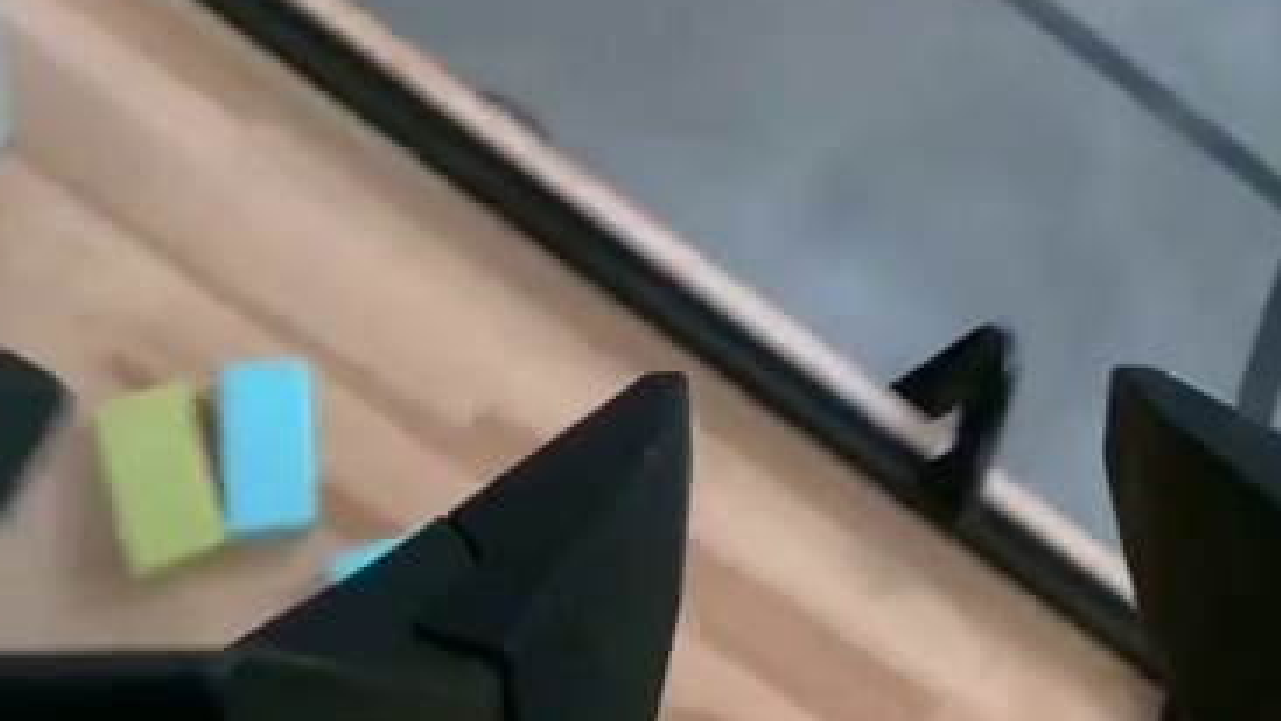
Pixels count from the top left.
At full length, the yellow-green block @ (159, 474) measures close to 6 cm.
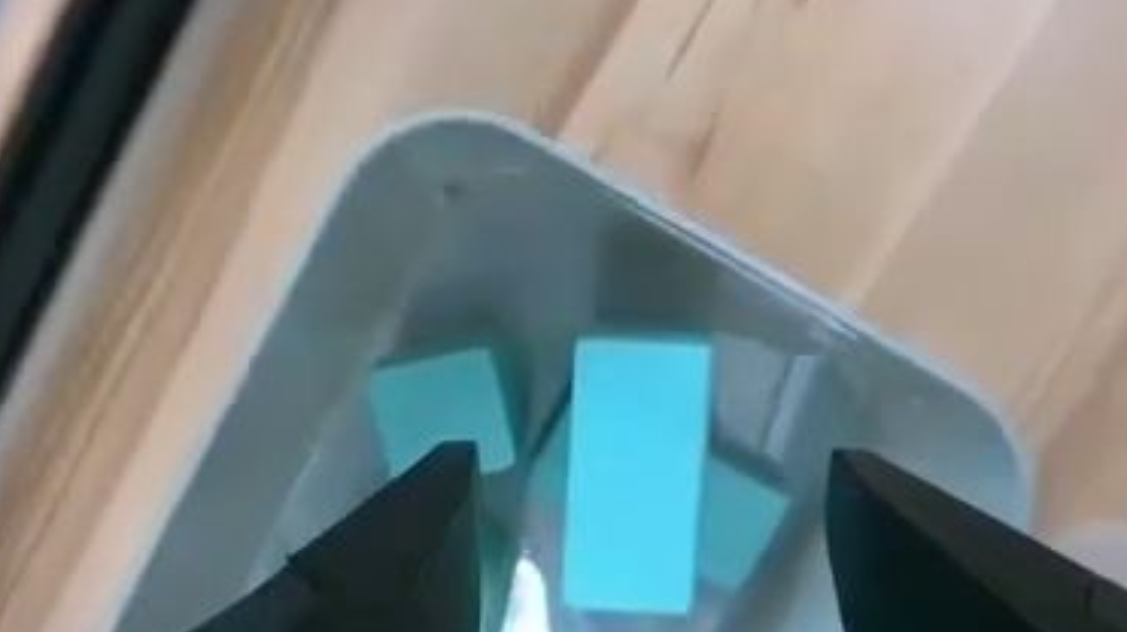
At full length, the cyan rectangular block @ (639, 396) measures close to 6 cm.
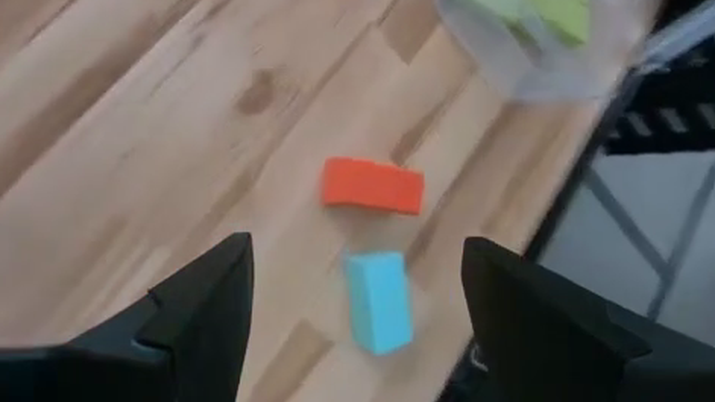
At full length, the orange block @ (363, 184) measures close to 7 cm.
